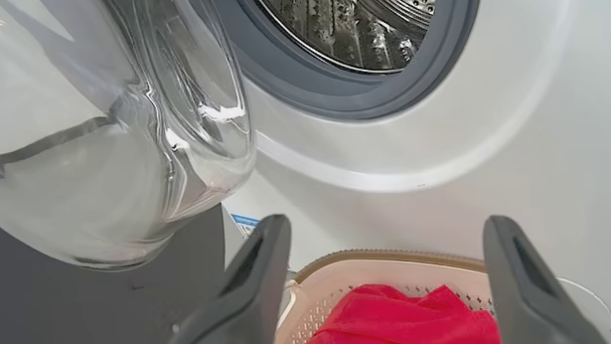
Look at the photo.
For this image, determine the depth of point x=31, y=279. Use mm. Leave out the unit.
250

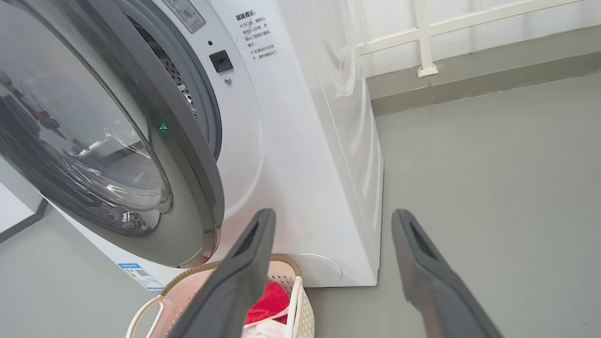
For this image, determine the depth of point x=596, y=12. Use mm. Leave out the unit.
916

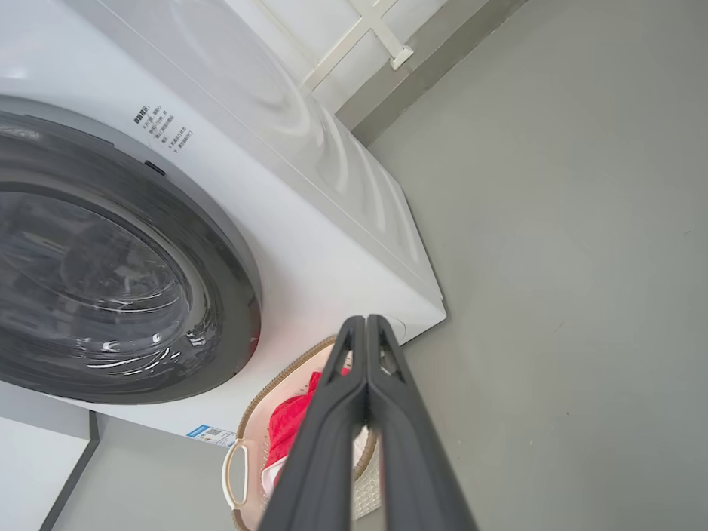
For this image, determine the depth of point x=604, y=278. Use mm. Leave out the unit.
457

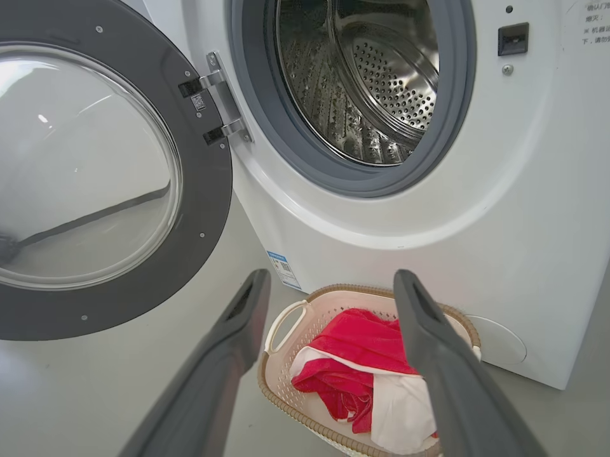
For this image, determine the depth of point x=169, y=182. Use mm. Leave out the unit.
481

